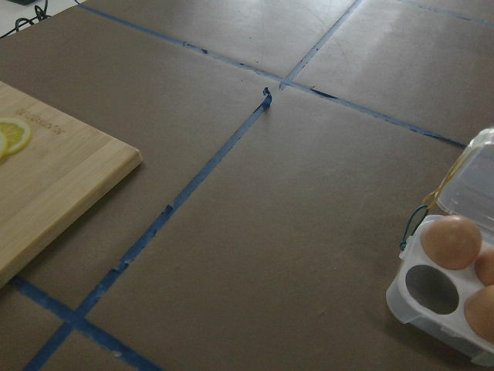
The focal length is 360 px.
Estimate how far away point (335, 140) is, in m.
0.43
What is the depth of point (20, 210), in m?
0.32
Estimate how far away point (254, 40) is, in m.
0.57
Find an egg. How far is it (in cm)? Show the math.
Pixel: (451, 239)
Edges: (433, 260), (471, 221)
Apparent span = sqrt((471 - 433)^2 + (260 - 221)^2) = 54 px
Physical span ≈ 4.2 cm
Distance = focal length * physical span / apparent span = 360 * 4.2 / 54 = 28.0 cm
